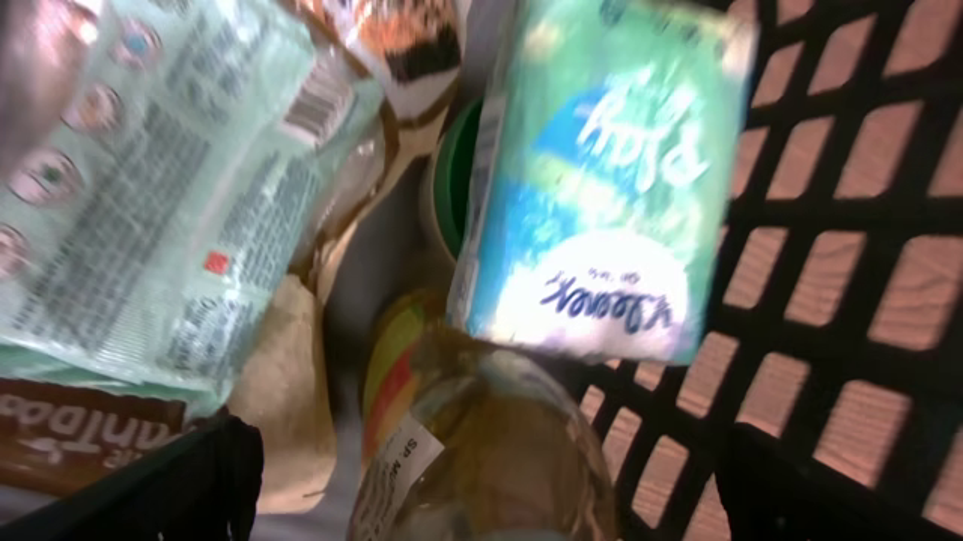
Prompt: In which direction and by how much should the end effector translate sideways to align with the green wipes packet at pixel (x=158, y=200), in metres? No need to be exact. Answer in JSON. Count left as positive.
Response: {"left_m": 0.08}

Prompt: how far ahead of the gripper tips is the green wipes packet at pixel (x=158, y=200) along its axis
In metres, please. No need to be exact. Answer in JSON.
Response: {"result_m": 0.05}

